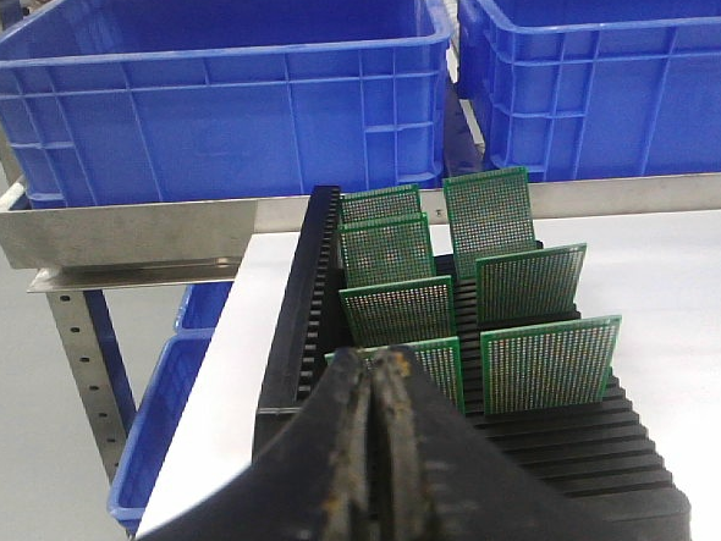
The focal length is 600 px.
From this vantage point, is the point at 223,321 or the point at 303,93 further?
the point at 303,93

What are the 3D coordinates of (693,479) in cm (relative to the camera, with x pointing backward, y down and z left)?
(-30.9, 10.6, -16.9)

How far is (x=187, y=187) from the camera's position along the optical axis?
58.3cm

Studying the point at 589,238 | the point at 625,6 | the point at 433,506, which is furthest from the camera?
the point at 625,6

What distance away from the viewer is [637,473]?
0.891 feet

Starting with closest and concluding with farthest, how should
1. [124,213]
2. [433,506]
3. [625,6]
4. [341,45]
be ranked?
[433,506] → [341,45] → [124,213] → [625,6]

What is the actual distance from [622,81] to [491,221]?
0.681ft

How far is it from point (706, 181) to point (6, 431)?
1.525 m

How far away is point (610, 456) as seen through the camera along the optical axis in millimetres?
284

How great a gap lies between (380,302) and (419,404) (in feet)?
0.770

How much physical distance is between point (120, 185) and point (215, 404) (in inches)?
11.66

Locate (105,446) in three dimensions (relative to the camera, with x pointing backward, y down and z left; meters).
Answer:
(-0.897, 0.256, 0.372)

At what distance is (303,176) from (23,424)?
1.242 meters

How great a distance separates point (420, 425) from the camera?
8.4 centimetres

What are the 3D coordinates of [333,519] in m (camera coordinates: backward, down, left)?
(-0.063, 0.026, 0.003)

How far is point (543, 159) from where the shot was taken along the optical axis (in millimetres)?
569

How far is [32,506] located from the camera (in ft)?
4.091

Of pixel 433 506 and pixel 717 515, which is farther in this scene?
pixel 717 515

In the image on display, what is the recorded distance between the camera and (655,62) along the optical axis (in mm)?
512

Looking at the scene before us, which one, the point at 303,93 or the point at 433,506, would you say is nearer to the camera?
the point at 433,506

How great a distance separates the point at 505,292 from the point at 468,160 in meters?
0.286

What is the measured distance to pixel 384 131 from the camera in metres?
0.546

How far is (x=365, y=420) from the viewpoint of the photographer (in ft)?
0.338
